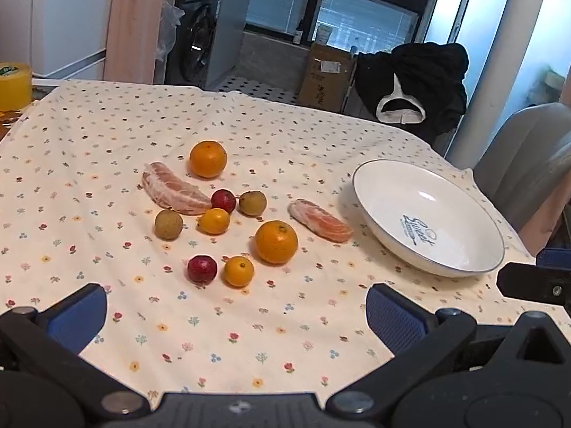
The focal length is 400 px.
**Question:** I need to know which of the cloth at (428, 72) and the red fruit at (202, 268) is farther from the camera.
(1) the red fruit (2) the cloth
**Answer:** 2

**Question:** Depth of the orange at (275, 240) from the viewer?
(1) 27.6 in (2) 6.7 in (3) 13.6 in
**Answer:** 3

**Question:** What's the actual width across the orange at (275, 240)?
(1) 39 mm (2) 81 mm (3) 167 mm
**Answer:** 1

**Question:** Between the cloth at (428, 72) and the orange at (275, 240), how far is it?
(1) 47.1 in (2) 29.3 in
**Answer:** 1

